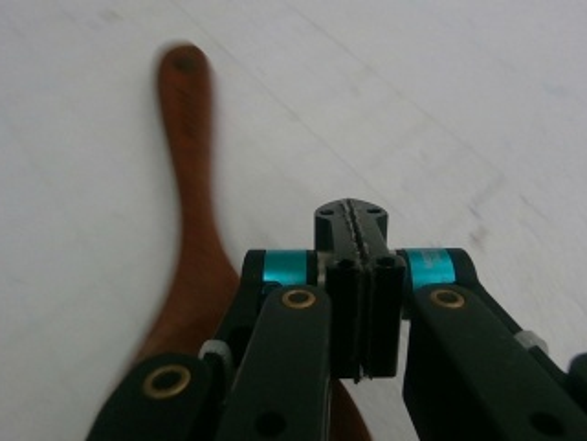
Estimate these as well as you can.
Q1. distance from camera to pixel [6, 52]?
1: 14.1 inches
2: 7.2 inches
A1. 2

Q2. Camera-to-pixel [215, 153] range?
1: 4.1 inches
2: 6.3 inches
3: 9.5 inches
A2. 2

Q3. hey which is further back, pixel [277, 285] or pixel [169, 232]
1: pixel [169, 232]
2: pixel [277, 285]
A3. 1

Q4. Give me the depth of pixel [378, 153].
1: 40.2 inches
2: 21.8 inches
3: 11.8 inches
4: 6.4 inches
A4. 4

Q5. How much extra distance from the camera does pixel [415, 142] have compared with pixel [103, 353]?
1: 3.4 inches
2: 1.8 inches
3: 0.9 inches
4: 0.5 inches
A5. 2

